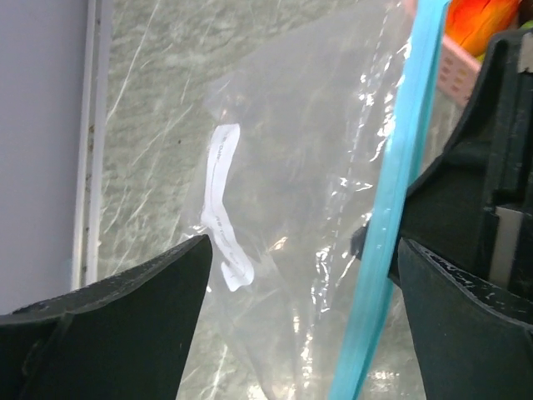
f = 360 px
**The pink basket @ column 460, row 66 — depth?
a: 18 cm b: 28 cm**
b

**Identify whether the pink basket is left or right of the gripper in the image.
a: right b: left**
a

